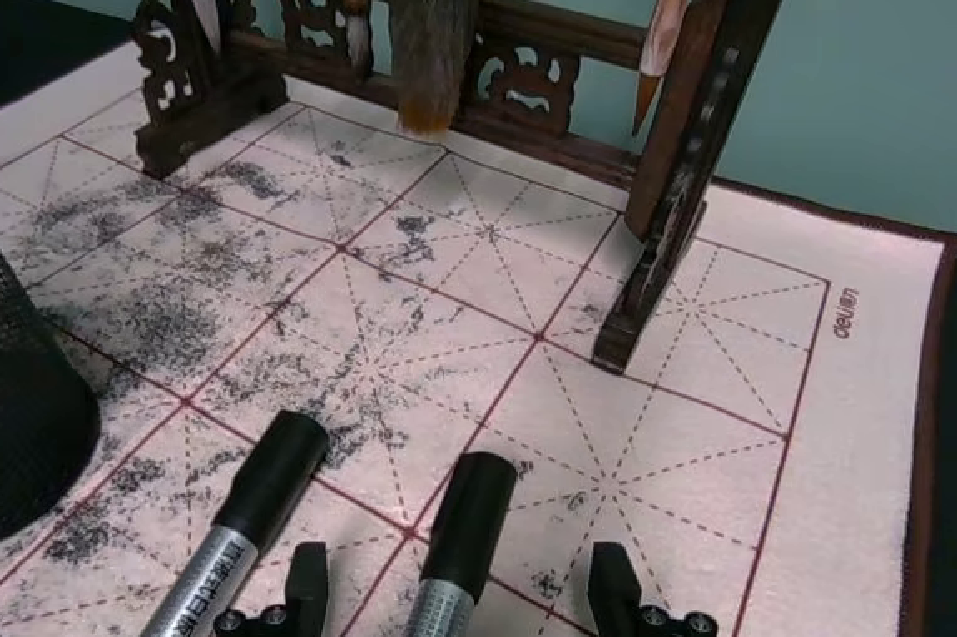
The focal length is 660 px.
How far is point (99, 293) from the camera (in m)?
0.284
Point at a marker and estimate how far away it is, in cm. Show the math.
Position in the image: (468, 526)
Opposite edges: (421, 574), (481, 593)
Size in the image = sqrt((481 - 421)**2 + (593 - 574)**2) = 63 px
Physical size ~ 1.9 cm
Depth = focal length * physical size / size in the image = 660 * 1.9 / 63 = 19.9 cm
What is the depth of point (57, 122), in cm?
37.4
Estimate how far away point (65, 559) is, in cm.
20.8
